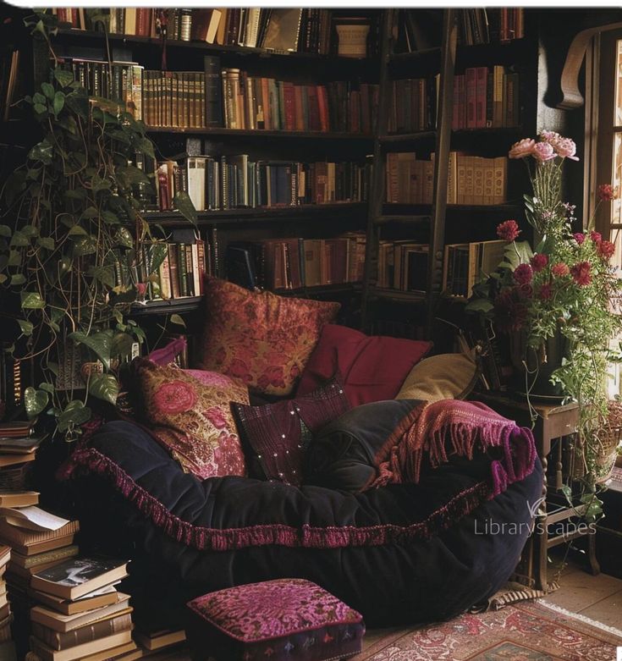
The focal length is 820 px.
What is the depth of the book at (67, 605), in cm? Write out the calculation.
Opposite edges: (35, 603), (118, 599)
Physical size ~ 25.3 cm
Apparent size = sqrt((118 - 35)**2 + (603 - 599)**2) = 83 px
Distance = focal length * physical size / apparent size = 820 * 25.3 / 83 = 250.0 cm
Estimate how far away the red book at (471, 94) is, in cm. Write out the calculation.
Opposite edges: (471, 68), (471, 128)
Physical size ~ 26.9 cm
Apparent size = 128 - 68 = 60 px
Distance = focal length * physical size / apparent size = 820 * 26.9 / 60 = 367.6 cm
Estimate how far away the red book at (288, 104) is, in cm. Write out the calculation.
Opposite edges: (289, 83), (290, 131)
Physical size ~ 22.4 cm
Apparent size = sqrt((290 - 289)**2 + (131 - 83)**2) = 48 px
Distance = focal length * physical size / apparent size = 820 * 22.4 / 48 = 382.7 cm
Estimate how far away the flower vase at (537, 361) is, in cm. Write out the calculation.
Opposite edges: (525, 334), (525, 396)
Physical size ~ 23.3 cm
Apparent size = 396 - 334 = 62 px
Distance = focal length * physical size / apparent size = 820 * 23.3 / 62 = 308.2 cm
